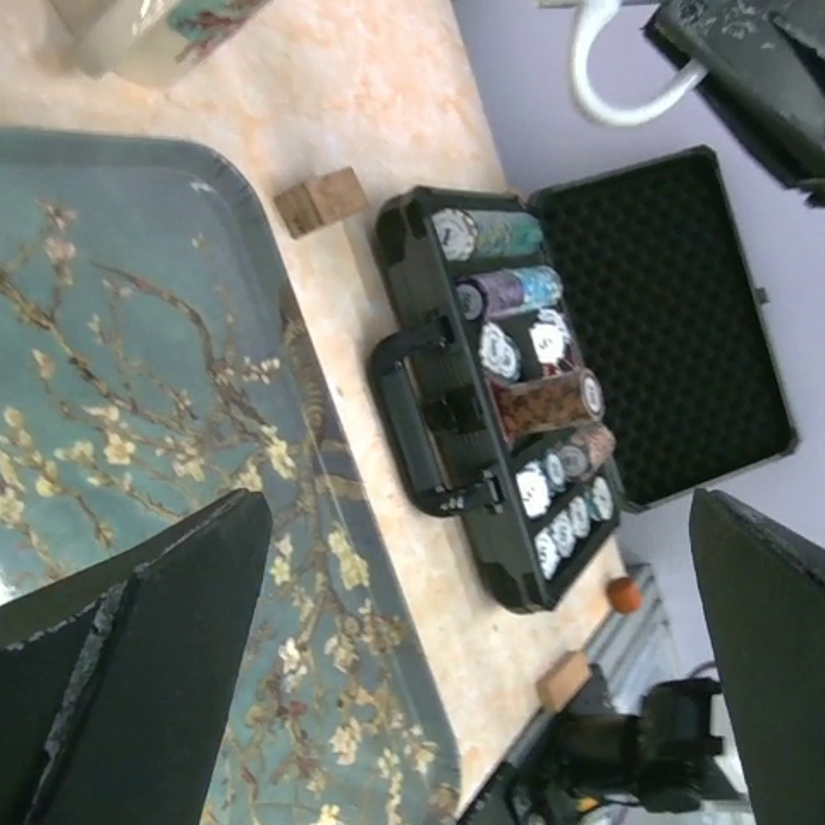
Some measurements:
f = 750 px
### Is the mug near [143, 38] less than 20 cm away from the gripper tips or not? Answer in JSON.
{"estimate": false}

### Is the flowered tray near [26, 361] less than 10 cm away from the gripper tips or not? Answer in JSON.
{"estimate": false}

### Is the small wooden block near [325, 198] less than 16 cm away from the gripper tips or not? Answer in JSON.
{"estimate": false}

